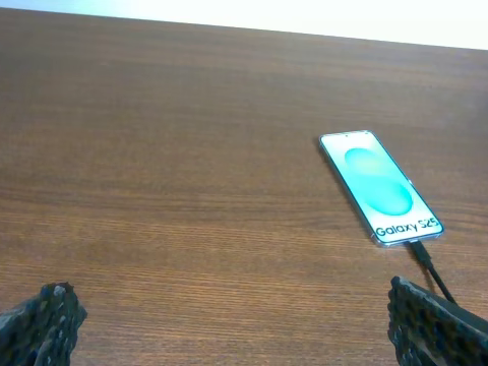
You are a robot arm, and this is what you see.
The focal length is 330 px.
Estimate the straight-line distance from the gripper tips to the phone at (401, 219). 26.4 centimeters
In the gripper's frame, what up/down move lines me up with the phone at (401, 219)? down 9.4 centimeters
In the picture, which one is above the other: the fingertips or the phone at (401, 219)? the phone at (401, 219)
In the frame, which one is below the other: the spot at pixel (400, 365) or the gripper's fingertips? the spot at pixel (400, 365)
